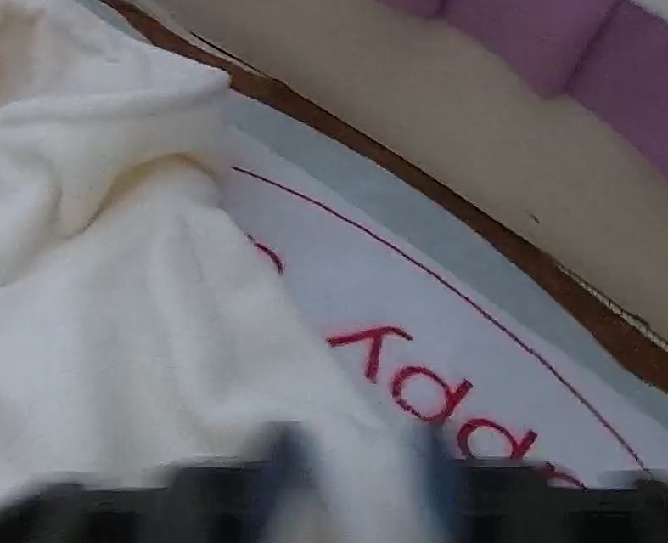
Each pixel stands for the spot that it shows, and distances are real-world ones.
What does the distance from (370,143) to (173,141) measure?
11.9cm

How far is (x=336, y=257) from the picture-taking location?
25.0cm

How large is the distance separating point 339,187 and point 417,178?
0.122 ft

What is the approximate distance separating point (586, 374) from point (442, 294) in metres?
0.065

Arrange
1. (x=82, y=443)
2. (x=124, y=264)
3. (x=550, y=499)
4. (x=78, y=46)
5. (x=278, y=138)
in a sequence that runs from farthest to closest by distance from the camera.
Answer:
1. (x=278, y=138)
2. (x=78, y=46)
3. (x=124, y=264)
4. (x=82, y=443)
5. (x=550, y=499)

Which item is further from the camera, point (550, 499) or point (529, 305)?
point (529, 305)

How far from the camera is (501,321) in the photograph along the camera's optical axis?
0.787 feet

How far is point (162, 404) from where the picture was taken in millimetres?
163

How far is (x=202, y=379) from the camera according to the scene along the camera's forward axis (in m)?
0.163

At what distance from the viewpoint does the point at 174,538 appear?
0.071 metres

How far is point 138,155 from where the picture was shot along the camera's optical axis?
20.0 cm

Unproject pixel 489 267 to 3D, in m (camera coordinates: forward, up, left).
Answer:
(0.257, 0.002, -0.064)

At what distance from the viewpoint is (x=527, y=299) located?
24.9 cm

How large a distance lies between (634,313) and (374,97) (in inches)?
5.97

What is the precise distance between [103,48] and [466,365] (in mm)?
190

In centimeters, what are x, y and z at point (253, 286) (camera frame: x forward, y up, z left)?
(18.3, -0.4, 2.3)

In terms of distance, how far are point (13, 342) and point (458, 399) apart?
0.484 ft

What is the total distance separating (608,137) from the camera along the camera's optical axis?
8.56 inches

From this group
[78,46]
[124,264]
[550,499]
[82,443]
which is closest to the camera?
[550,499]

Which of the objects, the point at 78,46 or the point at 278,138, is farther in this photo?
the point at 278,138

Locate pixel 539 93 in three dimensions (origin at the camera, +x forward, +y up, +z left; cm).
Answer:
(22.5, 6.8, -7.8)

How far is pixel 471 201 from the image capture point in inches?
10.98

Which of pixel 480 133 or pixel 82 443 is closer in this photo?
pixel 82 443
